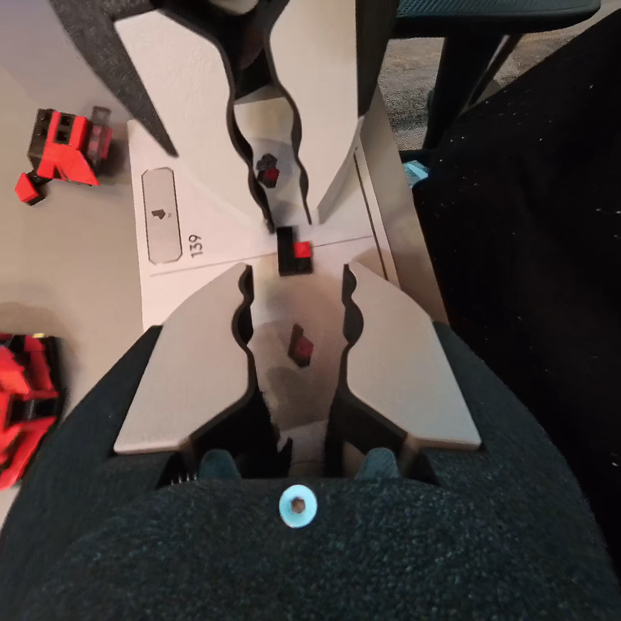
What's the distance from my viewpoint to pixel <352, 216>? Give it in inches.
6.4 in.
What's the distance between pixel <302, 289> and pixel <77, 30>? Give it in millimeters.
119 mm.
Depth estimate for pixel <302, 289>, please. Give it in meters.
0.156 m.
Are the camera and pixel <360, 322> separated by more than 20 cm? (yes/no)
No.
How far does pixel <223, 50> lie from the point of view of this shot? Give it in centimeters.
8.7 cm.
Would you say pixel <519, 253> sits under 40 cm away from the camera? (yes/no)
Yes.
